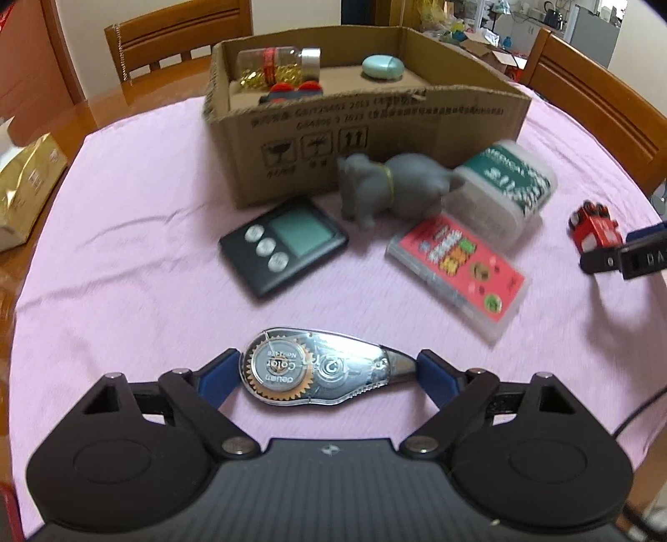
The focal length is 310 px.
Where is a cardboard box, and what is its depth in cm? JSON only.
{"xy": [375, 125], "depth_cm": 18.3}
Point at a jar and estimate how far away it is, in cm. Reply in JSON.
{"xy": [279, 65], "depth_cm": 27.6}
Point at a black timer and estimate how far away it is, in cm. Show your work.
Location: (284, 244)
Edge pixels: (236, 272), (325, 214)
Size in the image = sqrt((325 - 236)^2 + (272 - 214)^2) = 106 px
Actual size: about 6.8 cm
Depth = focal length * actual size / size in the image = 310 * 6.8 / 106 = 19.9 cm
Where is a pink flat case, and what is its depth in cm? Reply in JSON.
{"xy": [457, 267], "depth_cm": 17.7}
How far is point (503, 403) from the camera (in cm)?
8.5
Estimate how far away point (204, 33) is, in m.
0.554
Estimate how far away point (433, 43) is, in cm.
27.7
